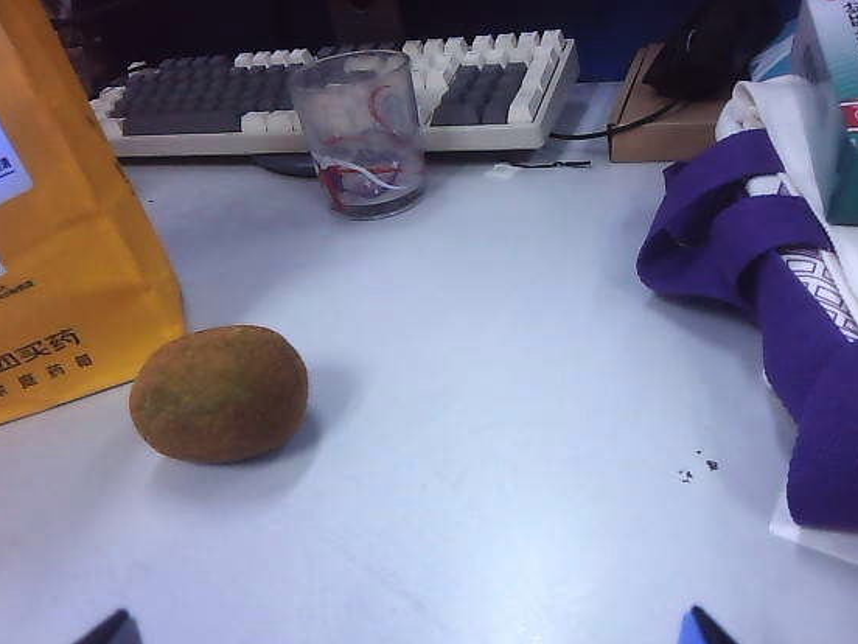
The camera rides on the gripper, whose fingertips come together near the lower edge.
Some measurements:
Measured against the claw, the bag at (75, 296) lies left.
Projected onto the approach axis, the distance from the fingertips to the bag at (75, 296) comes to twenty-three centimetres.
